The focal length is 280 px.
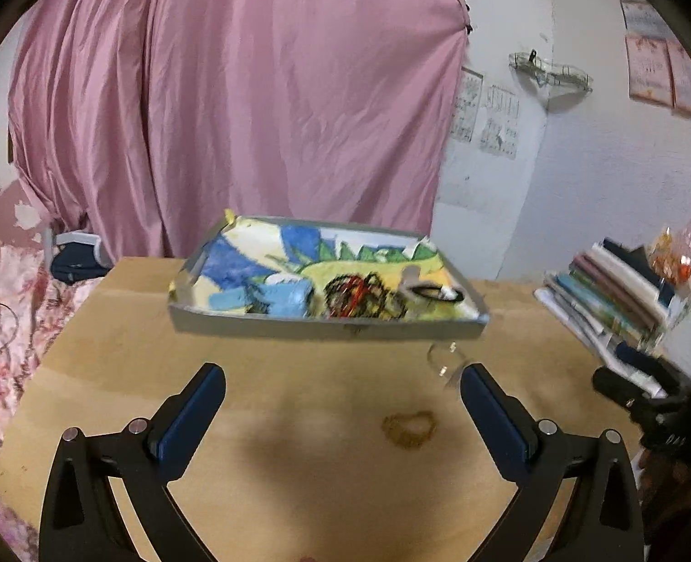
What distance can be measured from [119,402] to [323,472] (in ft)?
0.578

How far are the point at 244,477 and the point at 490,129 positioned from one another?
116.4 centimetres

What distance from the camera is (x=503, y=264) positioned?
1.160m

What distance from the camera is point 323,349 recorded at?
264 millimetres

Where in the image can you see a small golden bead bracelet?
(408, 429)

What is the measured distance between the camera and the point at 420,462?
17.4 centimetres

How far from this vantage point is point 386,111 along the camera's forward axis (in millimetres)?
728

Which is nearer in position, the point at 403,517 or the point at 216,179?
the point at 403,517

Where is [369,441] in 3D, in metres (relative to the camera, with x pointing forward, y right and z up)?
(0.186, 0.019, -0.121)

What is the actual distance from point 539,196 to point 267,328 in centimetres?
118.0

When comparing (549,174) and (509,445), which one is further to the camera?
(549,174)

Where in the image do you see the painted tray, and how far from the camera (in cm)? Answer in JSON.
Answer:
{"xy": [324, 328], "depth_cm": 25.7}

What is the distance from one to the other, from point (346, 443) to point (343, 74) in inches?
33.94

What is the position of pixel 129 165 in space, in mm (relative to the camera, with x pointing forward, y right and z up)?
(563, -604, 330)

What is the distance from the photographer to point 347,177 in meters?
0.827

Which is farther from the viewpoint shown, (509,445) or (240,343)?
(240,343)

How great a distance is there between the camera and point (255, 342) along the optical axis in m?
0.255

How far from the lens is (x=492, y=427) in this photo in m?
0.073

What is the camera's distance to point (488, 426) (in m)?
0.076
